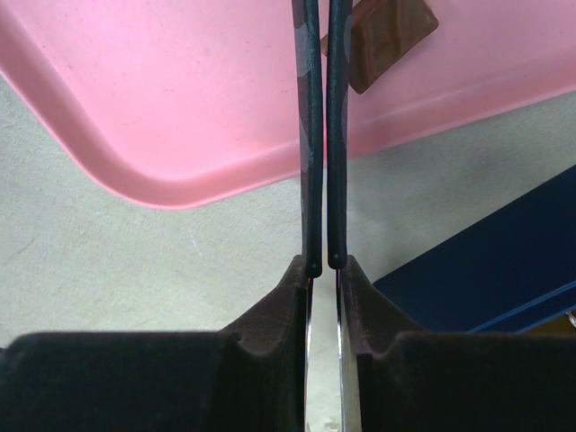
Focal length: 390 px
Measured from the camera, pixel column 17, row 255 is 20.8 cm away.
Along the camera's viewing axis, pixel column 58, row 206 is 18.8 cm out.
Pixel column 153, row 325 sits 23.8 cm from the camera.
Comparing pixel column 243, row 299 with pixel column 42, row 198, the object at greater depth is pixel column 243, row 299.
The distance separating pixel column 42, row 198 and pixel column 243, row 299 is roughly 10.6 cm.
